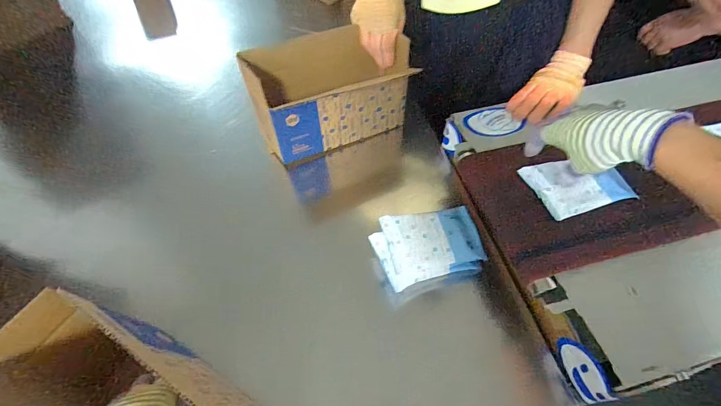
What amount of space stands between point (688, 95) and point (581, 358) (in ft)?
2.21

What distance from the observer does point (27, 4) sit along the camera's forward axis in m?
0.89

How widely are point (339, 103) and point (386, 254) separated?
0.861 ft

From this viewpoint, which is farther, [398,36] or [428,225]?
[398,36]

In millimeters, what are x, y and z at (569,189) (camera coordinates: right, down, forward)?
(273, -17, 449)

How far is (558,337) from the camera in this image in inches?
16.75

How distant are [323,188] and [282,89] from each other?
0.715ft

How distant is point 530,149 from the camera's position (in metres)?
0.46

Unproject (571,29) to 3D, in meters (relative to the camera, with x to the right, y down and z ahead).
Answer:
(0.352, -0.289, 0.574)

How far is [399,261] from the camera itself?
0.45m

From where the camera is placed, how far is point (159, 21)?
3.503ft

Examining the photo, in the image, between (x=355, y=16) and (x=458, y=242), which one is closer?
(x=458, y=242)

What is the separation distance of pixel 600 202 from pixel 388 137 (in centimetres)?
36.6

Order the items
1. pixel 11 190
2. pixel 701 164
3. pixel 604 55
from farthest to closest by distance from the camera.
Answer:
pixel 11 190 → pixel 604 55 → pixel 701 164

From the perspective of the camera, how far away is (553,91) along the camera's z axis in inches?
21.65

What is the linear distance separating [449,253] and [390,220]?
91mm

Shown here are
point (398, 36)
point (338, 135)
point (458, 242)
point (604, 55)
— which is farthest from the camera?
point (604, 55)

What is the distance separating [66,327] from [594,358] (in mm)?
559

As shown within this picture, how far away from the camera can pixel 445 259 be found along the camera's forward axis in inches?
17.77

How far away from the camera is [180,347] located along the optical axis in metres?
0.42

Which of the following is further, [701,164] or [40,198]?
[40,198]

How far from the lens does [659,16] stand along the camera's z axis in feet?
2.58

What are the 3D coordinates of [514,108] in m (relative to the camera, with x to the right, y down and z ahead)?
(0.249, -0.153, 0.558)
